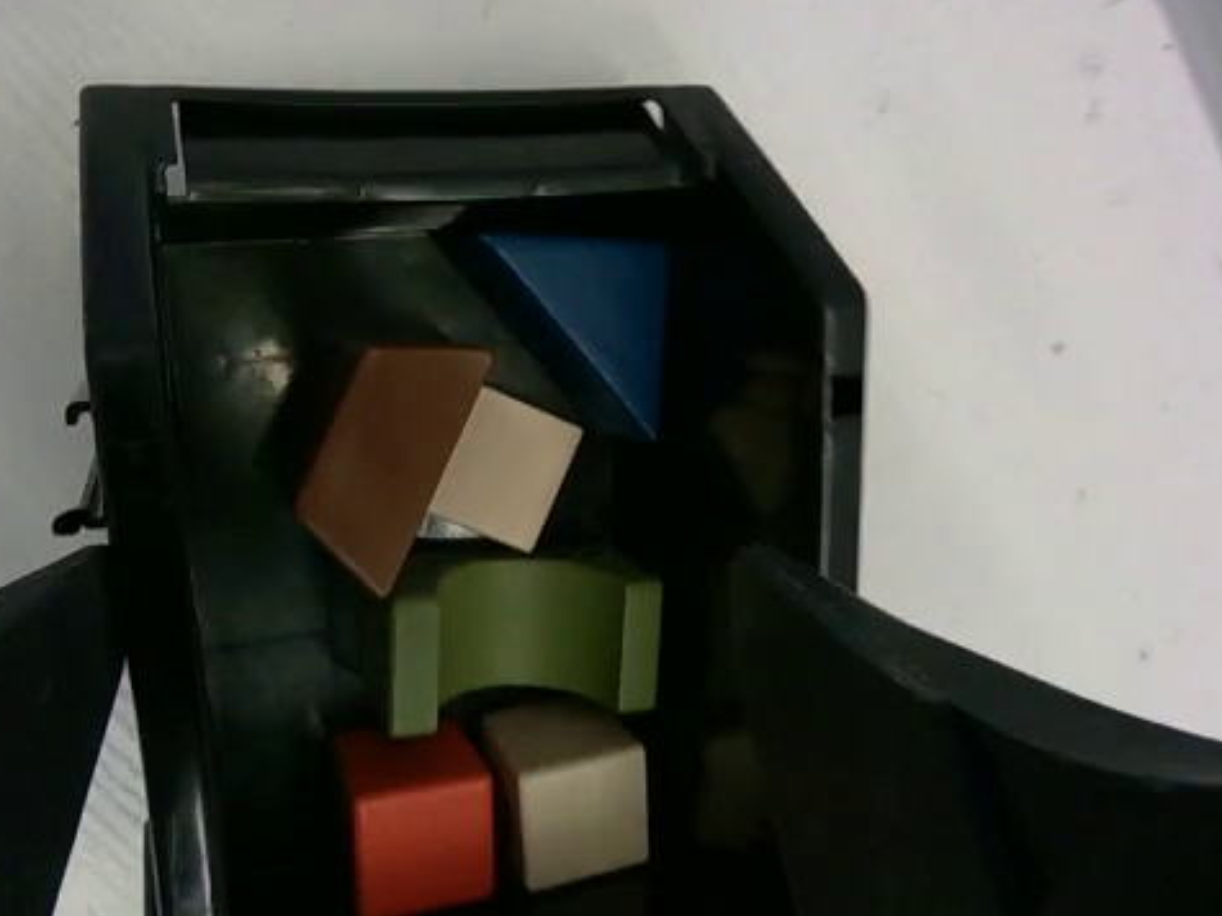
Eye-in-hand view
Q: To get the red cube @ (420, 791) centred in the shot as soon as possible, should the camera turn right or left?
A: left
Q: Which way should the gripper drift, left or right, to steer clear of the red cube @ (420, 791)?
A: right
